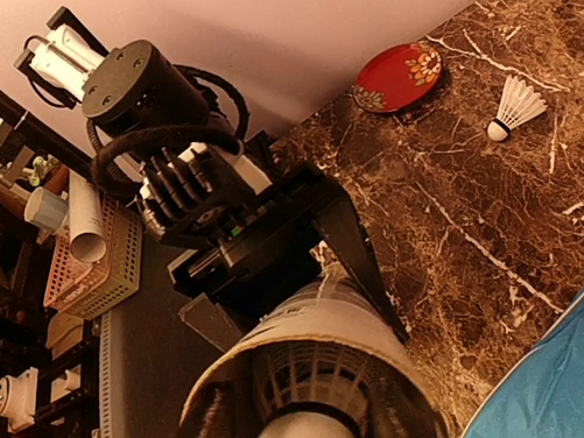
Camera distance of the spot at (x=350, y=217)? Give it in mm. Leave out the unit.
196
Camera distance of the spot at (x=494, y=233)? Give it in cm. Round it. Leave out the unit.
40
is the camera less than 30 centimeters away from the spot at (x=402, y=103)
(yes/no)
No.
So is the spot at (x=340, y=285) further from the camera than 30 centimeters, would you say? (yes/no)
No.
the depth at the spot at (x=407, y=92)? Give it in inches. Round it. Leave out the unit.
23
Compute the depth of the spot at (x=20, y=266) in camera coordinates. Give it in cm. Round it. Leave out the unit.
316
